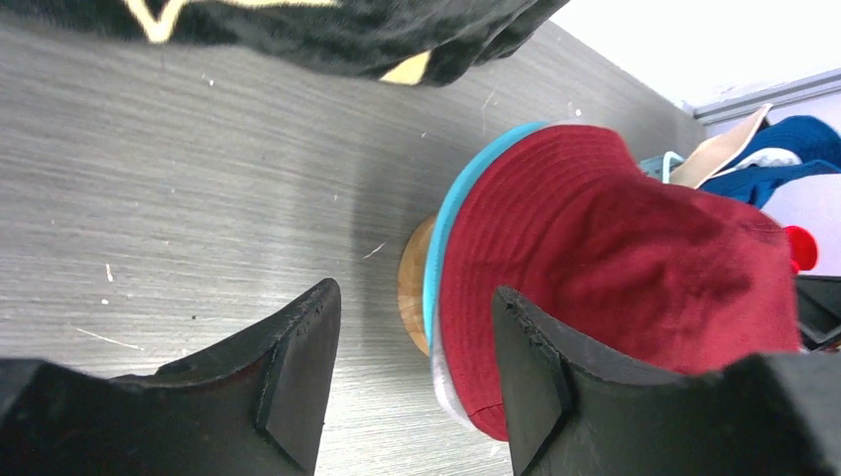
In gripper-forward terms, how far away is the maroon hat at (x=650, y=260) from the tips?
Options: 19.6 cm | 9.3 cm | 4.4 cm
4.4 cm

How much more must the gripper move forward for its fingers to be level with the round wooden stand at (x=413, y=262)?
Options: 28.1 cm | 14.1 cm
14.1 cm

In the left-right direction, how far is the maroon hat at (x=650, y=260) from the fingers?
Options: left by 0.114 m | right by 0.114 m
right by 0.114 m

